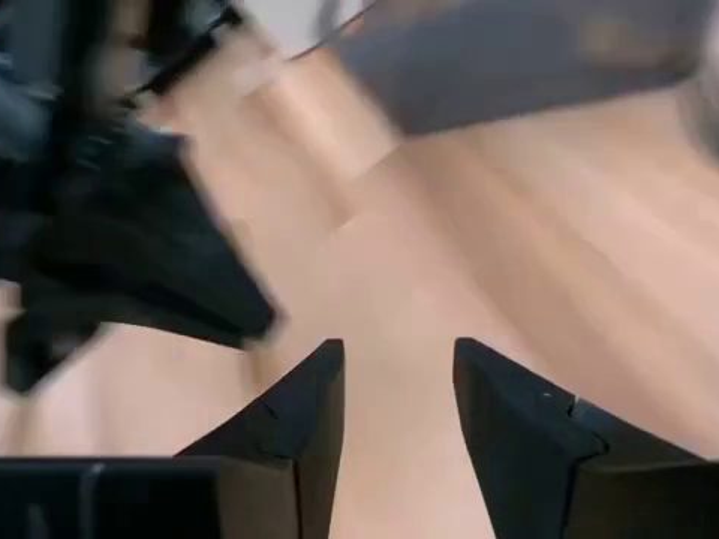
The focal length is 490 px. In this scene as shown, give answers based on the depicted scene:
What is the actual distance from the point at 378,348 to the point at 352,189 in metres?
0.112

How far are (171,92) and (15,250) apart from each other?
1.299ft

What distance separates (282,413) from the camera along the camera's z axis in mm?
69

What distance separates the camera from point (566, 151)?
251 mm

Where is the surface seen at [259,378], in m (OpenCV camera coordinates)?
(-0.056, 0.061, 0.274)

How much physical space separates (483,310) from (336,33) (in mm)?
291

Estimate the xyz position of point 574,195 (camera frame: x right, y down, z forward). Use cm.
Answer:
(10.5, -3.6, 23.7)

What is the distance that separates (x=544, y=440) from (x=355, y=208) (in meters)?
0.244

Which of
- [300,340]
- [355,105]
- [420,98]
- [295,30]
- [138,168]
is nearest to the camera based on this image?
[138,168]

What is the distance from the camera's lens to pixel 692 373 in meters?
0.179

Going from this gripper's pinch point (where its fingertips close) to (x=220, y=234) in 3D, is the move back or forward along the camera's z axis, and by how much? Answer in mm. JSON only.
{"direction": "forward", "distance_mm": 69}

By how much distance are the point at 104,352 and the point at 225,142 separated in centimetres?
19.1

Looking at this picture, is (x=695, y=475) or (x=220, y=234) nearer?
(x=695, y=475)

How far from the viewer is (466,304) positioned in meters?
0.236

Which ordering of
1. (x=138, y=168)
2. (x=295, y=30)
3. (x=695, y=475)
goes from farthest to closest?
1. (x=295, y=30)
2. (x=138, y=168)
3. (x=695, y=475)

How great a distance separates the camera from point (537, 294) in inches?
8.75

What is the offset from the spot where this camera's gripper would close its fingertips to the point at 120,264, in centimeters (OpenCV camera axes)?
(-9.1, -2.1, 5.5)

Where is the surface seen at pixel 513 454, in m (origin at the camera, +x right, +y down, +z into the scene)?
(0.025, 0.030, 0.077)

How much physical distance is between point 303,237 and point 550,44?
177 millimetres

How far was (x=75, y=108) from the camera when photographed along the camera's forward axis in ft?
0.464

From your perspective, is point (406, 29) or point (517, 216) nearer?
point (517, 216)

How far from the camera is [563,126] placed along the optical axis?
259 mm

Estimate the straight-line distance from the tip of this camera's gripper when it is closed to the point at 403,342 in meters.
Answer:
0.135

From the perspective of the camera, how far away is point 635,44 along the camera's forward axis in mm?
227

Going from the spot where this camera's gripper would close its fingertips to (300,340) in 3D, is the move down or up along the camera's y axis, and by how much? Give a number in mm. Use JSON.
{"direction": "down", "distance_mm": 21}

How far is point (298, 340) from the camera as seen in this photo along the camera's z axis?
0.274 meters
